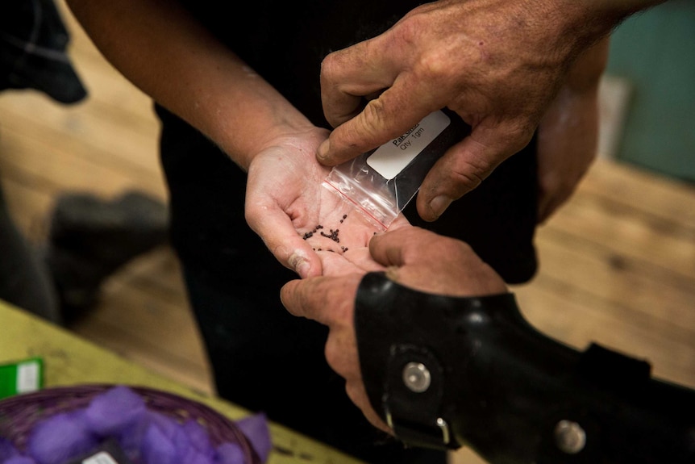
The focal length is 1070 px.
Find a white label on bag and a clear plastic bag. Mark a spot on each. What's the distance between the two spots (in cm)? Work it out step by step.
White label on bag: at (407, 145), depth ≈ 53.1 cm
Clear plastic bag: at (396, 169), depth ≈ 53.3 cm
Gap across the image ≈ 1.3 cm
Depth gap = 53.3 - 53.1 = 0.2 cm
Straight-line distance = sqrt(gap across the image^2 + depth gap^2) = sqrt(1.3^2 + 0.2^2) = 1.3 cm
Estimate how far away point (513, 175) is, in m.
0.590
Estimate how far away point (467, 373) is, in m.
0.450
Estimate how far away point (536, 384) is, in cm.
44.3
